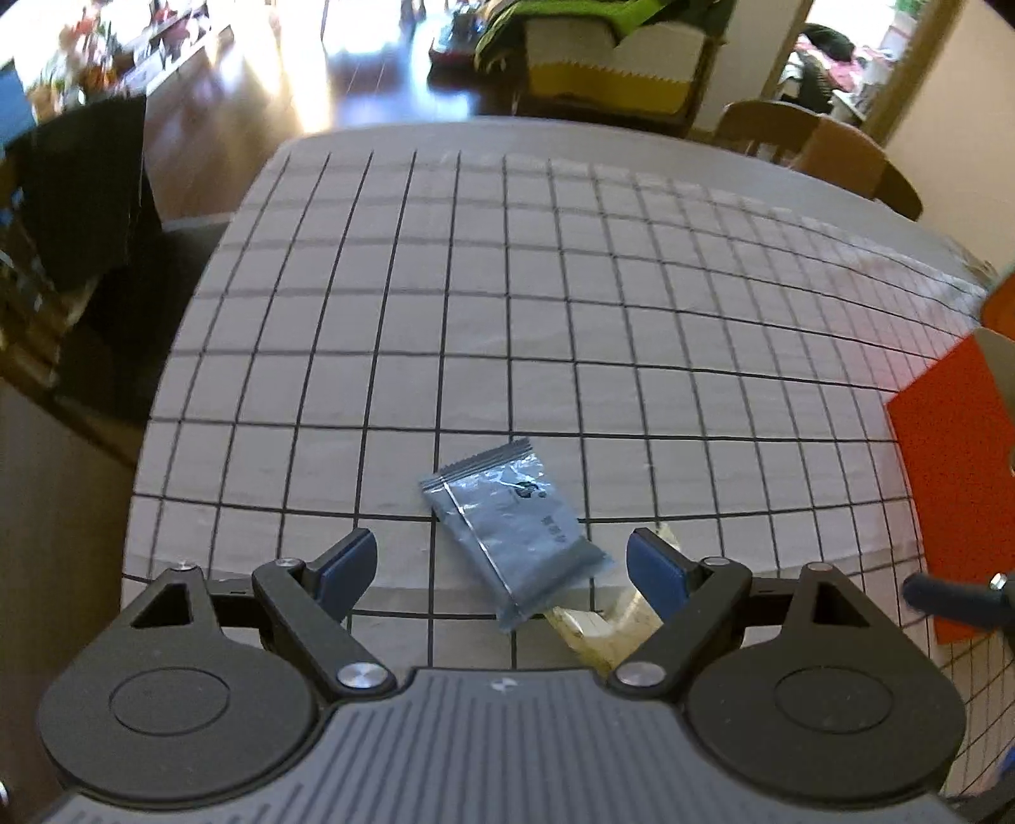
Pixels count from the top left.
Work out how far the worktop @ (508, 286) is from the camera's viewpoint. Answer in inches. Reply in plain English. Looking through the camera, the worktop @ (508, 286) is about 11.9 in away.
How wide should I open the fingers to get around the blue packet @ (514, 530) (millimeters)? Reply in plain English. In reality, the blue packet @ (514, 530) is 54 mm wide.
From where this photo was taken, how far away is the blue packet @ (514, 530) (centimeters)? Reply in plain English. The distance from the camera to the blue packet @ (514, 530) is 21.5 cm.
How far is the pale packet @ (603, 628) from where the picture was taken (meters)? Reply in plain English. From the viewpoint of this photo, the pale packet @ (603, 628) is 0.181 m away.
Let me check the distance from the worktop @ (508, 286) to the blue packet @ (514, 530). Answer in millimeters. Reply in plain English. The worktop @ (508, 286) and the blue packet @ (514, 530) sit about 163 mm from each other.
